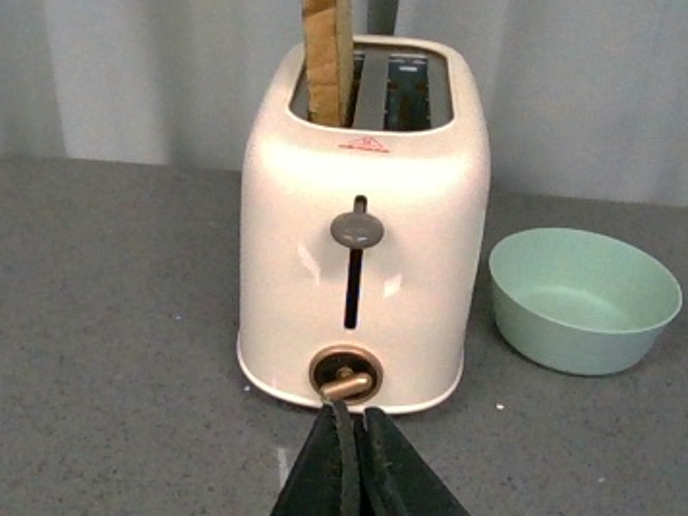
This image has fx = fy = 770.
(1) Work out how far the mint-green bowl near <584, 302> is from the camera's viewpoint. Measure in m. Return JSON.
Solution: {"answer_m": 0.544}
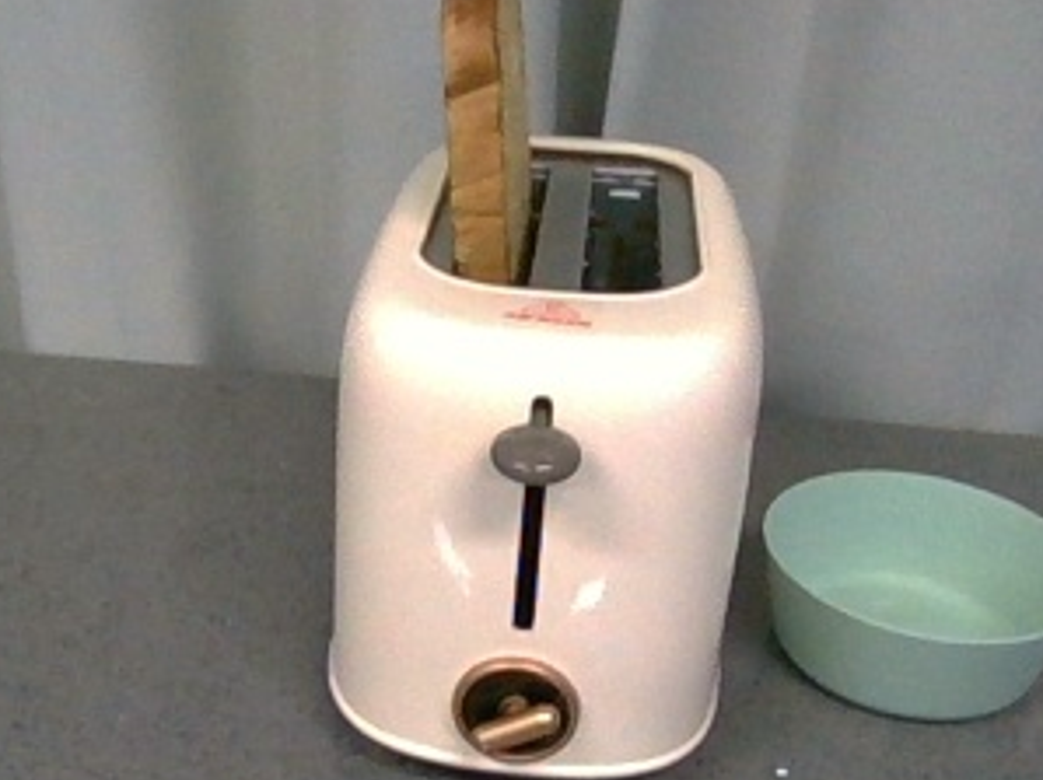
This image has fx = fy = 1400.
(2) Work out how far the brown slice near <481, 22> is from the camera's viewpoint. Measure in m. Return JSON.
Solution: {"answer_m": 0.416}
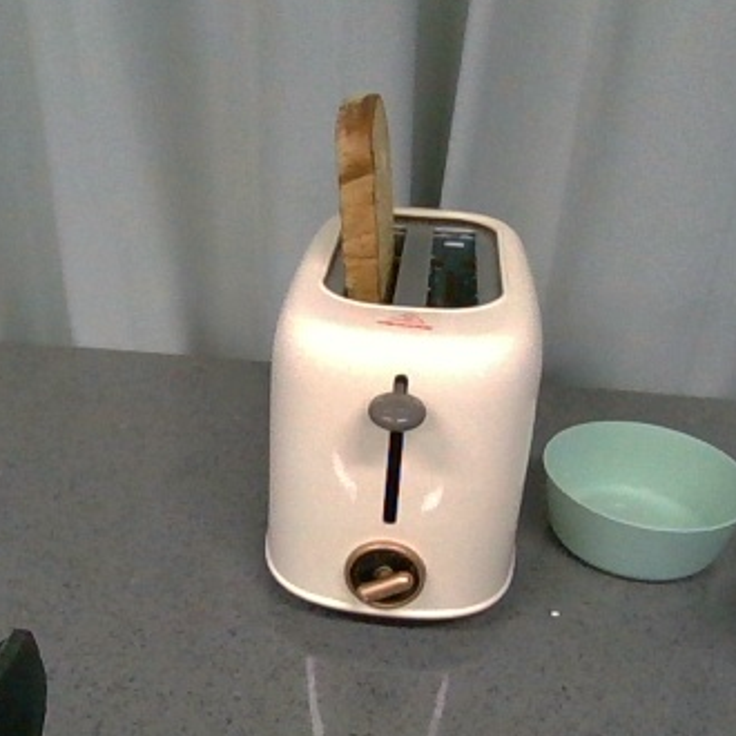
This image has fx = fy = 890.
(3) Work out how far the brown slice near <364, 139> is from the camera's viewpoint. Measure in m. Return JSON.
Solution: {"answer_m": 0.414}
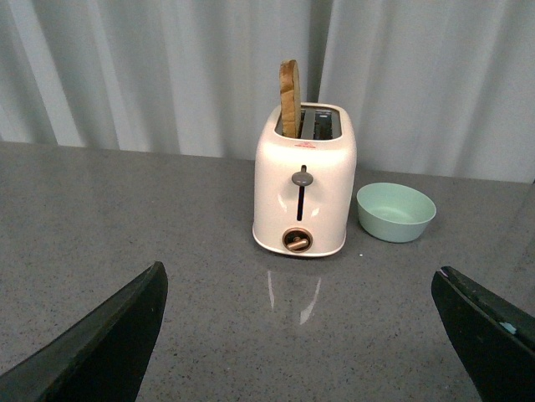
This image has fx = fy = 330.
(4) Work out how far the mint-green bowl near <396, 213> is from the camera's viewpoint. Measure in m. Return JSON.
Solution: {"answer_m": 0.566}
